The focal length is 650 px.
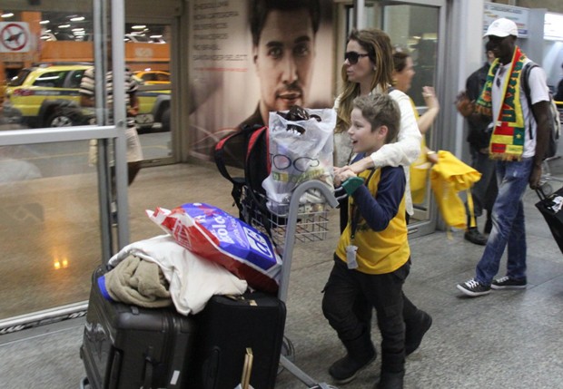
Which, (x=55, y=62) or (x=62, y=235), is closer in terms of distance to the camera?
(x=55, y=62)

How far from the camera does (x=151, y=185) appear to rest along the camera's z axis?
8891mm

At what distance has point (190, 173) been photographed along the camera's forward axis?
9859mm

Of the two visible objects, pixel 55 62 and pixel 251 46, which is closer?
pixel 55 62

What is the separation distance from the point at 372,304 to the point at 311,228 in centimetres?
56

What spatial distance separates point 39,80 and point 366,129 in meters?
2.18

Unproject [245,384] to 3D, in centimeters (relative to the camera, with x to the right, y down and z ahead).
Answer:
(-14, 75, 256)

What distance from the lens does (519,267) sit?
487 cm

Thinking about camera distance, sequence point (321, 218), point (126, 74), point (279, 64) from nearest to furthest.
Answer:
point (321, 218) < point (126, 74) < point (279, 64)

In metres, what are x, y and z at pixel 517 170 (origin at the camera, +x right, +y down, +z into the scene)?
(1.67, -0.17, 4.57)

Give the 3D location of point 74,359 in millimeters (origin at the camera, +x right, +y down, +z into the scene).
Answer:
(-1188, 950, 3713)

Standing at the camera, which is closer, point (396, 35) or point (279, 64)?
point (396, 35)

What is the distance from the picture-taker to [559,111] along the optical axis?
865 cm

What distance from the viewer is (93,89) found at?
13.2 feet

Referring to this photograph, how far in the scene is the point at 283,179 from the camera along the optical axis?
2.70m

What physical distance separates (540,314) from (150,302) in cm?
300

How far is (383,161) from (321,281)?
2213mm

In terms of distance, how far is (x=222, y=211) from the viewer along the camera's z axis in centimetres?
284

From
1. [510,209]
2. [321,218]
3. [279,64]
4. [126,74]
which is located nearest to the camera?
[321,218]

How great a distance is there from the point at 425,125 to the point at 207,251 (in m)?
1.88

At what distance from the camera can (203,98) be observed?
10.5m

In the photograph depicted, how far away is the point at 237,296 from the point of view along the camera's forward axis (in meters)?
2.64

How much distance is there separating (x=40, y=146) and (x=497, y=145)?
3.10 metres
